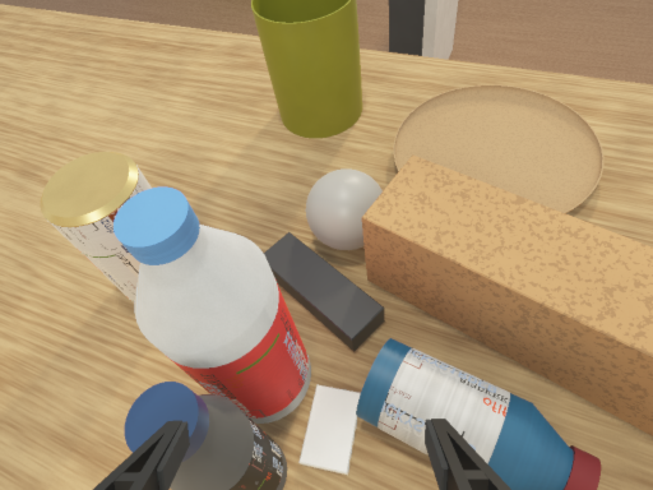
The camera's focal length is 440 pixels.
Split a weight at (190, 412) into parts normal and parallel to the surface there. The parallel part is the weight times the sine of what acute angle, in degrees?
1°
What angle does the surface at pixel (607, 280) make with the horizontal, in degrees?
0°
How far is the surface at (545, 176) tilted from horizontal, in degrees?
0°
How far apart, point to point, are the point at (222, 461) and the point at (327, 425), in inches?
4.5 in
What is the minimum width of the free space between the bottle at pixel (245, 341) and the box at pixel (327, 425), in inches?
0.3 in
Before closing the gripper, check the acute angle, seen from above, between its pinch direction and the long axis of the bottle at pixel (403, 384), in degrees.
30°
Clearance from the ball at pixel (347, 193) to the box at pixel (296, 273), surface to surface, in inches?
0.4 in
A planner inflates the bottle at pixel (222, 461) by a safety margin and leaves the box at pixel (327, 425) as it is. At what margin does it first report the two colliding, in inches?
0.4 in
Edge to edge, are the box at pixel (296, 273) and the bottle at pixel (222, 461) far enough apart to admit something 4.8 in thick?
no
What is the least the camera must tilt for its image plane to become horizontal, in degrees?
35°
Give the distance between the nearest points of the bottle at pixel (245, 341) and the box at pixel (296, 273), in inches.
0.9 in
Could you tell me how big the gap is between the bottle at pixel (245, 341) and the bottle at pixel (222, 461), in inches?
0.3 in
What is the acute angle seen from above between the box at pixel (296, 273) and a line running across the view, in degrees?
46°
